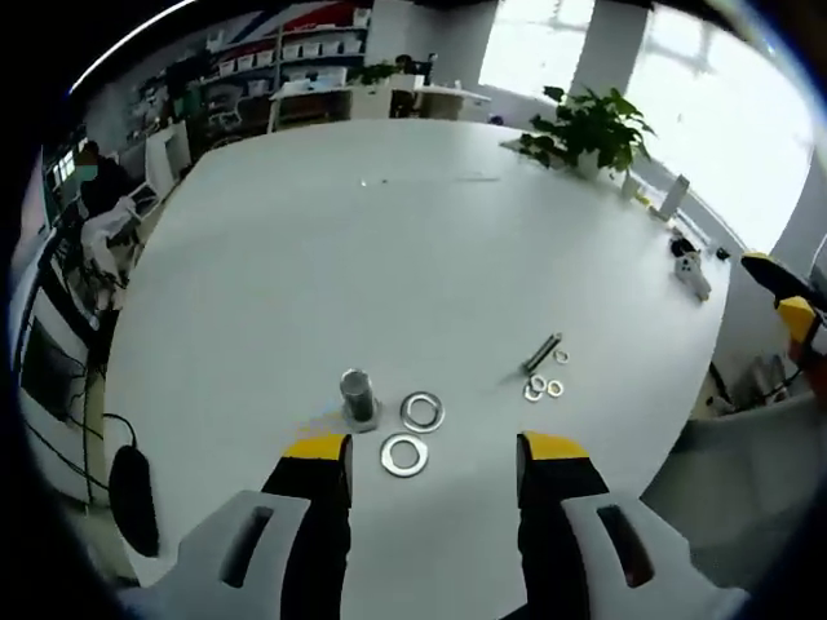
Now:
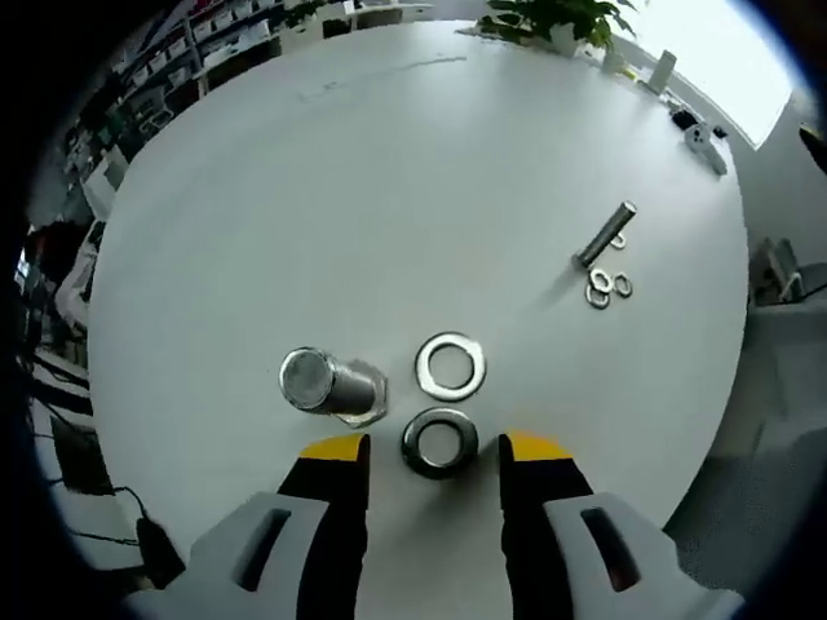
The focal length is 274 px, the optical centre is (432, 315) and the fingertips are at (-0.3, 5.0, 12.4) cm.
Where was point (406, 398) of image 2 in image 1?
[390, 422]
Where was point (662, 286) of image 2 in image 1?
[591, 394]
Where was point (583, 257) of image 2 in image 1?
[527, 365]
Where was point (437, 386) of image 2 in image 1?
[411, 421]
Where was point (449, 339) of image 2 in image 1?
[426, 397]
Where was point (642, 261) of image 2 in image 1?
[579, 374]
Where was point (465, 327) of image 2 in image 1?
[437, 392]
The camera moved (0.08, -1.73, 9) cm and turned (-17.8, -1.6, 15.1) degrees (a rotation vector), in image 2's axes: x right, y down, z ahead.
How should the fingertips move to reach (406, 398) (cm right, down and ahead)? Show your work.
Match in image 1: (390, 422)
Lens distortion: too large to triangulate
Depth by eye: about 13.4 cm
Right of the camera = (x - centre x) * depth / focal length = (406 - 432) * 13.4 / 274 = -1.3 cm
Down from the camera = (y - centre y) * depth / focal length = (398 - 315) * 13.4 / 274 = 4.1 cm
From the fingertips = (right, down, depth) - fingertips = (-1.3, 4.1, 13.4) - (-0.3, 5.0, 12.4) = (-1.0, -0.9, 1.0) cm
Between the fingers? maybe
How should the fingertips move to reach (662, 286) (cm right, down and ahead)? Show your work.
Match in image 1: (591, 394)
Lens distortion: too large to triangulate
Depth by eye: about 16.1 cm
Right of the camera: about 18.5 cm
Down from the camera: about -2.3 cm
From the fingertips = (right, down, depth) - fingertips = (18.5, -2.3, 16.1) - (-0.3, 5.0, 12.4) = (18.8, -7.3, 3.7) cm
Between the fingers? no
